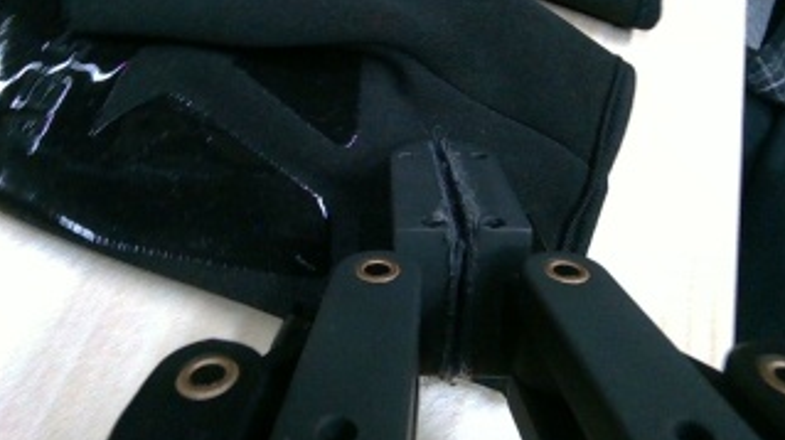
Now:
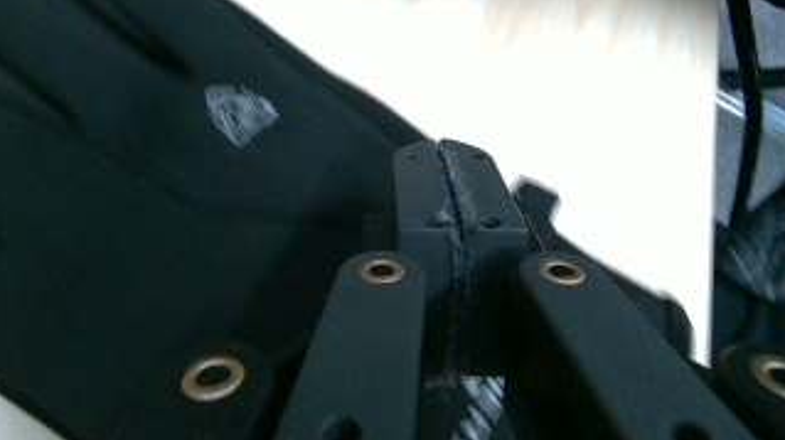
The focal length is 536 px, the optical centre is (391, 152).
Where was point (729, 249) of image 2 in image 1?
[758, 60]
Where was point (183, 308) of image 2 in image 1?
[162, 82]
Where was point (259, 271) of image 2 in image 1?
[244, 45]
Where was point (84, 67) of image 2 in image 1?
out of view
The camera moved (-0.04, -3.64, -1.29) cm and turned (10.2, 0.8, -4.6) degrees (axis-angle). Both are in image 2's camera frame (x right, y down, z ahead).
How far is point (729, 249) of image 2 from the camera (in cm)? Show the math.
Same point in image 1: (758, 60)
Lens distortion: small
Corrected for the turn = (758, 60) rotated by (-10.2, -0.8, 4.6) degrees = (746, 185)
Shift in y = 185 - 249 = -64 px
Pixels from centre = 185 - 152 = 33 px
Depth = (focal length * move down - pixels from centre * move ahead) / shift = (536 * (-3.64) - 33 * (-1.29)) / (-64) = (-1951.04 - (-42.57)) / (-64) = -1908.47 / (-64) = 29.8 cm
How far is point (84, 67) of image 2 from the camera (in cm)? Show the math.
Same point in image 1: out of view, so can't triangulate
Estimated depth: about 14.2 cm
